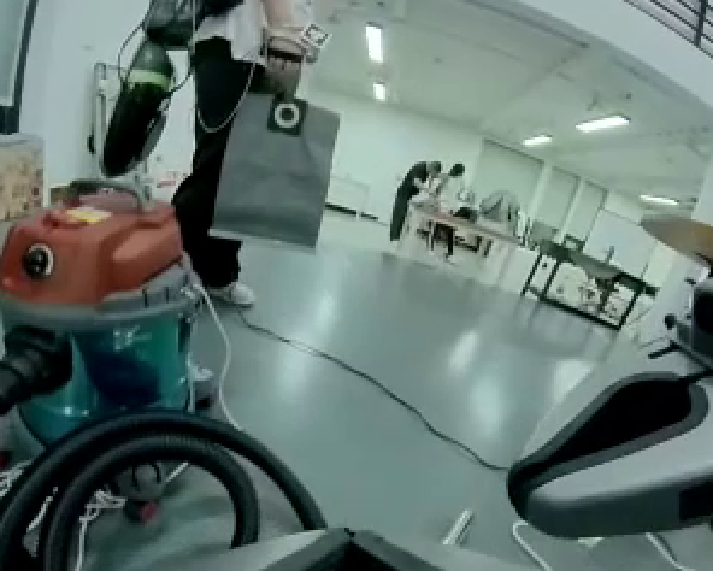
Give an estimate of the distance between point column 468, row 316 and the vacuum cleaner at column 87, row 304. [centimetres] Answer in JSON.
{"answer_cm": 195.8}

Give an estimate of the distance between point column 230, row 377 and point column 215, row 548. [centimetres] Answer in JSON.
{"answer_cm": 50.5}

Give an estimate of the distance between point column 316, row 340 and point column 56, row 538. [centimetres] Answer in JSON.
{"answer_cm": 102.3}

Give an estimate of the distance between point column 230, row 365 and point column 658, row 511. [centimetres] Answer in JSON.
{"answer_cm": 100.1}

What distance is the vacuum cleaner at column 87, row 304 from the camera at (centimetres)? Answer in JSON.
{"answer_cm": 38.6}

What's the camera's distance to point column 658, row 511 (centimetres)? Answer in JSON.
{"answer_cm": 8.9}

